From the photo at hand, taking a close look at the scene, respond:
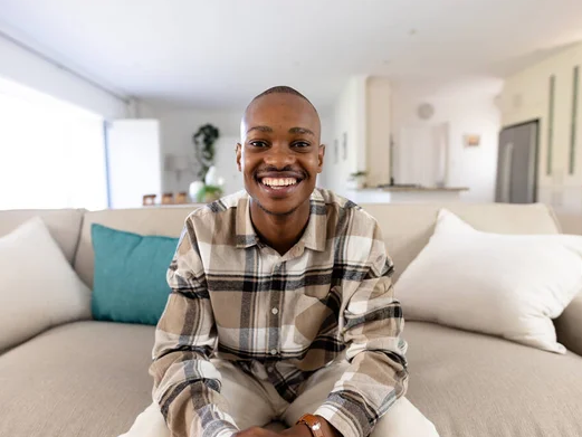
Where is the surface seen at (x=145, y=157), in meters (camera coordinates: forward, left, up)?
(6.57, 2.47, 1.04)

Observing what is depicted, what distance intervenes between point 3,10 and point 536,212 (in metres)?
4.37

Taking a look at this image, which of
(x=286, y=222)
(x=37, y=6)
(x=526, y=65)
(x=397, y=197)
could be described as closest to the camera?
(x=286, y=222)

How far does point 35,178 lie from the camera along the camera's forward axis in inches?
180

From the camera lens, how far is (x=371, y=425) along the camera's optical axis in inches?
25.6

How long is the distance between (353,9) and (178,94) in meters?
4.39

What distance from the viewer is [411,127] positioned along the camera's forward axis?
8.20 m

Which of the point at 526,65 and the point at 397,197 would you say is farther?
the point at 526,65

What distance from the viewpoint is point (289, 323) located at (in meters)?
0.78

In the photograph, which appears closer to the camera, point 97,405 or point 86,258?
point 97,405

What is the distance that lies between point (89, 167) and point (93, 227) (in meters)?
5.17

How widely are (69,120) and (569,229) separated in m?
6.94

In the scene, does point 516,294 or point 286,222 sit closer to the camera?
point 286,222

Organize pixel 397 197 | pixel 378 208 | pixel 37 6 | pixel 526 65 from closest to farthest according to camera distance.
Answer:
pixel 378 208 → pixel 37 6 → pixel 397 197 → pixel 526 65

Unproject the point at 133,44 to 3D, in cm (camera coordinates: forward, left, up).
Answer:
(432, 176, 195)

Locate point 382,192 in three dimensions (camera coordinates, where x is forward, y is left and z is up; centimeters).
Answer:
(471, -112, 31)

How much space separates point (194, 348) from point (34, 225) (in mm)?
1113

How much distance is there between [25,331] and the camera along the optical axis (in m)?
1.20

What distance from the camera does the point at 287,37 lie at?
417cm

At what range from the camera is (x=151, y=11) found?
350cm

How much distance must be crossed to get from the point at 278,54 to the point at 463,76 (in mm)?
3076

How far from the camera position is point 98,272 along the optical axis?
1378 mm

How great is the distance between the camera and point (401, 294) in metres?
1.31
